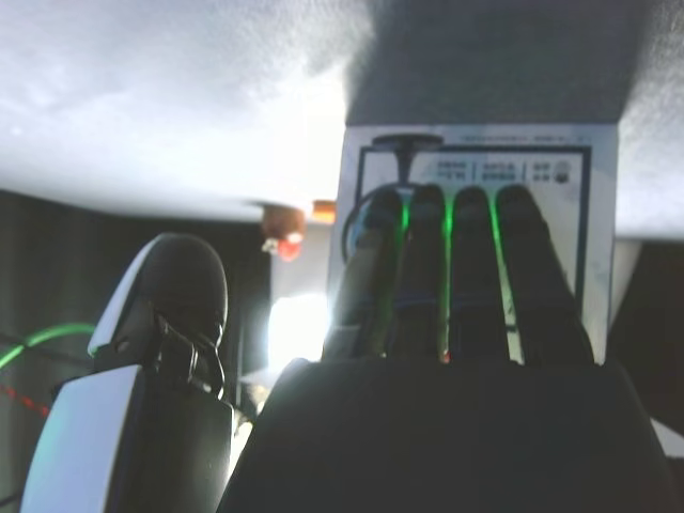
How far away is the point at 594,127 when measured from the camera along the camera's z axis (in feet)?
0.535

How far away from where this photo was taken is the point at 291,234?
476 mm

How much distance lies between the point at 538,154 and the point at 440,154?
0.159 feet

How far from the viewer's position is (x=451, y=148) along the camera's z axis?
17.9 centimetres

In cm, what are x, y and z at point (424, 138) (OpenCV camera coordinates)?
(3.3, -6.6, 18.3)

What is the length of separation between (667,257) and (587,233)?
1.636ft

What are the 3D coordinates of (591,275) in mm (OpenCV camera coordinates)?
(108, 8, 157)

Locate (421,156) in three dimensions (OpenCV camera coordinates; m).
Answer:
(0.032, -0.055, 0.183)

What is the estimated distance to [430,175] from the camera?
0.180 meters

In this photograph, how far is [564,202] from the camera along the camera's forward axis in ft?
0.534

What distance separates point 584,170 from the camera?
16.2cm

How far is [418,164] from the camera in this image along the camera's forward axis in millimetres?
183

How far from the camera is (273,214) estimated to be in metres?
0.472

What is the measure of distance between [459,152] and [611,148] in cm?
7.3

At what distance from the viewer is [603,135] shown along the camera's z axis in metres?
0.162

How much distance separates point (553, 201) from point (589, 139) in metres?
0.036
